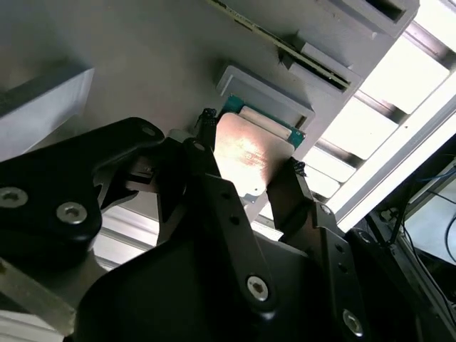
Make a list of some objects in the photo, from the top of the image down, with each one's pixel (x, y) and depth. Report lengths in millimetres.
gray metal block: [157, 63]; 160 mm
gray metal block: [30, 111]; 121 mm

